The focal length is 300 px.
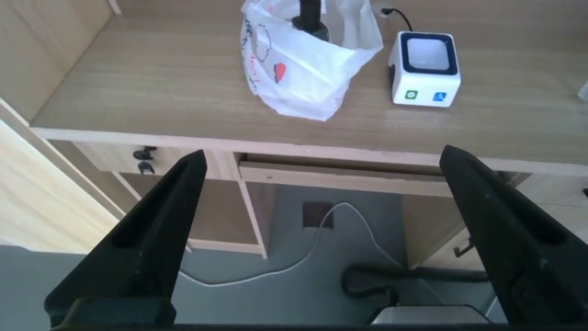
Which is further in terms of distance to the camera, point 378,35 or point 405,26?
point 405,26

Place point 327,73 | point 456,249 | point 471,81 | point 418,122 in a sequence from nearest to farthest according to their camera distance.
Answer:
point 327,73, point 418,122, point 471,81, point 456,249

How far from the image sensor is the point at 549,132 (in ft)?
1.496

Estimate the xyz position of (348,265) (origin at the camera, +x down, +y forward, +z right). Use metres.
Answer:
(0.307, 1.020, 0.191)

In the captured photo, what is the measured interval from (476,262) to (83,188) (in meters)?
1.007

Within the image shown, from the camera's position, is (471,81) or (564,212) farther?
(564,212)

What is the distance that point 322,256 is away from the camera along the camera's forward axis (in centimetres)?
104.0

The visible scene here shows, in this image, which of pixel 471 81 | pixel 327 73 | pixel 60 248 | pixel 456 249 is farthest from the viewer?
pixel 60 248

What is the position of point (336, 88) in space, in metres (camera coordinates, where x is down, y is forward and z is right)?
(-0.109, 0.397, 0.059)

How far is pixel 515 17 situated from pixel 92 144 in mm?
857

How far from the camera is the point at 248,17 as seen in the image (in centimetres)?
48.3

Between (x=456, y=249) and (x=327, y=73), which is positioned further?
(x=456, y=249)

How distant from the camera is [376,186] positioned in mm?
553

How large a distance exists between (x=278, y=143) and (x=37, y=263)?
1.096 meters

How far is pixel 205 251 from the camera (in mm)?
1057

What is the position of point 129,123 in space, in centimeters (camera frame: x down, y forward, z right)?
(-7.5, 46.8, -24.8)

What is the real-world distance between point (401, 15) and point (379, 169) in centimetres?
34.0

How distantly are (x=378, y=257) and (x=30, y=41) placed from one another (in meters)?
1.017

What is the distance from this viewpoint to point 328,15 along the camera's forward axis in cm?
58.0

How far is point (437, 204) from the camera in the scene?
32.26 inches

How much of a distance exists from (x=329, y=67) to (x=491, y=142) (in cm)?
26.8

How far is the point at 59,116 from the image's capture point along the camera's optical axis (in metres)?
0.479

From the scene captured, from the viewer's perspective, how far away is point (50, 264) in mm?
1044
